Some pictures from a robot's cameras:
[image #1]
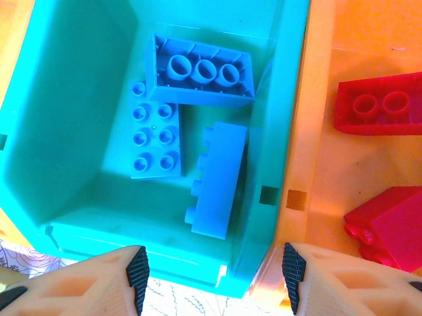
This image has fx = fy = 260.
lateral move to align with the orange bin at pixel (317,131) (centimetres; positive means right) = +3.9
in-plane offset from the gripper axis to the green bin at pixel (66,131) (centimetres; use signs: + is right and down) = -8.0, -2.6
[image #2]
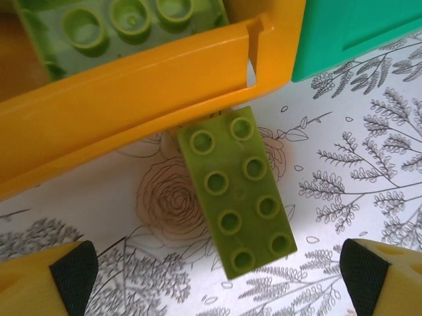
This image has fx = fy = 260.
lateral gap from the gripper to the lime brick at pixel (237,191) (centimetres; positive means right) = +0.8
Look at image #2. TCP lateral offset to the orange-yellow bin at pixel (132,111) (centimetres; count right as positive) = -2.7
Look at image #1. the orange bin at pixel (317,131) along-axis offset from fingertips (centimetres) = 2.3
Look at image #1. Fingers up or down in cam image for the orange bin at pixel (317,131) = up
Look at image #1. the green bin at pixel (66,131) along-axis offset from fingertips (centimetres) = 6.3
